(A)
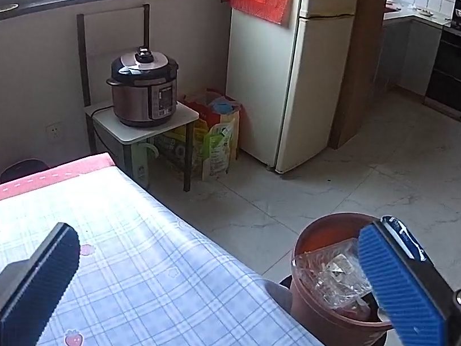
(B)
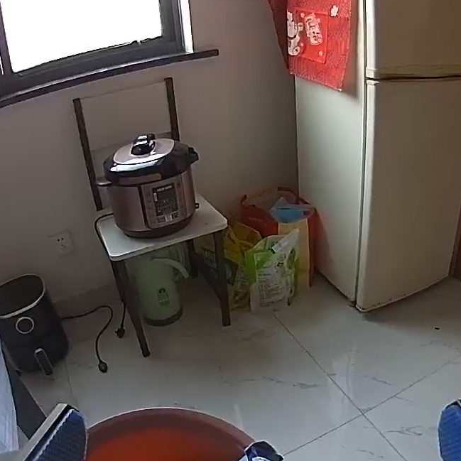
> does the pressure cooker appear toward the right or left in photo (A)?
left
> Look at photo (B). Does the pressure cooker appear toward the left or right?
left
